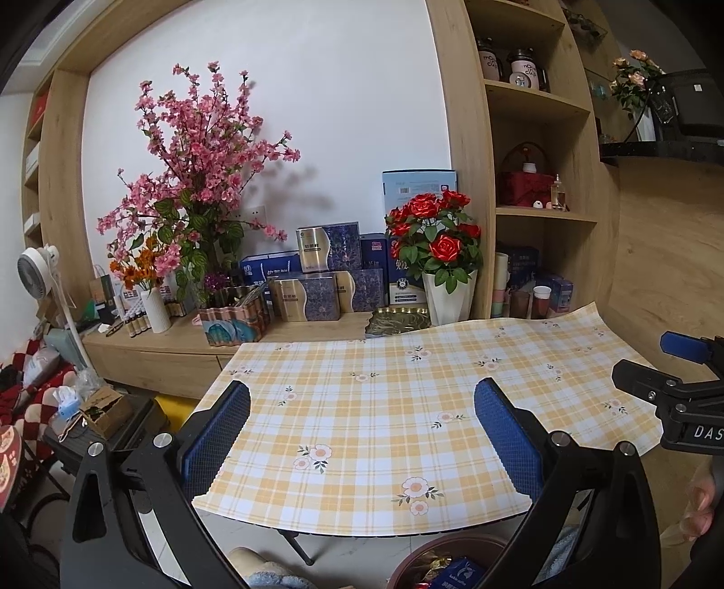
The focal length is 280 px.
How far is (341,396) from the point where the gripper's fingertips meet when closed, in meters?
0.468

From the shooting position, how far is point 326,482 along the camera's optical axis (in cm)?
36.7

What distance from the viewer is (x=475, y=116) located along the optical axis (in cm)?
61.5

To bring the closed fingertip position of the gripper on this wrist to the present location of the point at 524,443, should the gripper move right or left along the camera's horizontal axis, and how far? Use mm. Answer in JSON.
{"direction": "right", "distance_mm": 52}

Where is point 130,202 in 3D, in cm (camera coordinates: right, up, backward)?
(-80.5, 34.6, -68.1)

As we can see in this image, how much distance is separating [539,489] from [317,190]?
3.648 ft

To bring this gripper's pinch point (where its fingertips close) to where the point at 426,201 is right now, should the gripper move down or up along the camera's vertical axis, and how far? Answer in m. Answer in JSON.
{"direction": "up", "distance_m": 0.294}

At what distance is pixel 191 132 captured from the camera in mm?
699

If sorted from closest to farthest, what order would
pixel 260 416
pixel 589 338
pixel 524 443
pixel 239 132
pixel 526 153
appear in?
pixel 524 443 → pixel 260 416 → pixel 589 338 → pixel 526 153 → pixel 239 132

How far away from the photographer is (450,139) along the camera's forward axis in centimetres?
88.8

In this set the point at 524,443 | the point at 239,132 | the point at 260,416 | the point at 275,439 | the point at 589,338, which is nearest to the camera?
the point at 524,443

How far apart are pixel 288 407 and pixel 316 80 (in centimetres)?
114.8

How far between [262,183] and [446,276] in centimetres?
82.6

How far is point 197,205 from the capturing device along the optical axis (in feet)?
2.803

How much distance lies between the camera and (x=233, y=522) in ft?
0.952

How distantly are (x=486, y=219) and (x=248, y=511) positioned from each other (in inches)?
33.43

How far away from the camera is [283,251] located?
113.1 cm

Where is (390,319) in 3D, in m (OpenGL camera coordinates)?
(0.106, -0.064, -0.956)

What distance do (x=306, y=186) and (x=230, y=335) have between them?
63.2 cm

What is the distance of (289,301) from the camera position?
982mm

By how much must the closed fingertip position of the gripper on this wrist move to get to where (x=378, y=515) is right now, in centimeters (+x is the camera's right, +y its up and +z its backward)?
(2.7, -26.7, -17.7)

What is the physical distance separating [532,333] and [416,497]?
60.5cm

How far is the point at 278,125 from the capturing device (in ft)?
3.061

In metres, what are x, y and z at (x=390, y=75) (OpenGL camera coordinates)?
(0.121, 0.888, -0.828)

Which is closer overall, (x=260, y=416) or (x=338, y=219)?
(x=260, y=416)

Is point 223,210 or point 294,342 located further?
point 223,210

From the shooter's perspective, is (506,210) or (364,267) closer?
(506,210)
